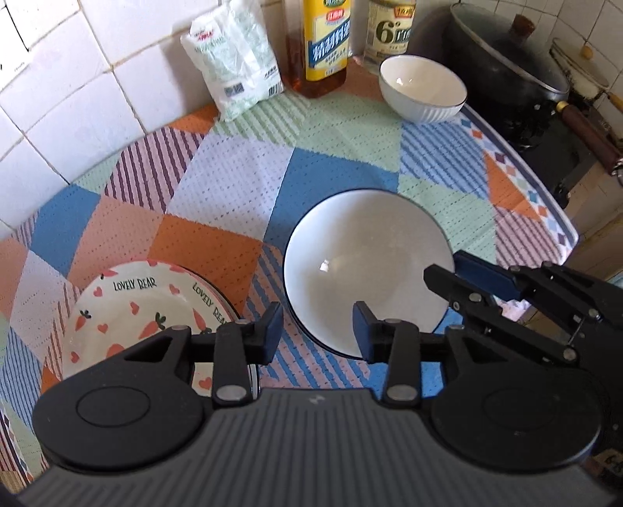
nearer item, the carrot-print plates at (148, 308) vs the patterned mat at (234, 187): the carrot-print plates
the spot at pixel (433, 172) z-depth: 32 centimeters
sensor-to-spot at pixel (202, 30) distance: 25 centimeters
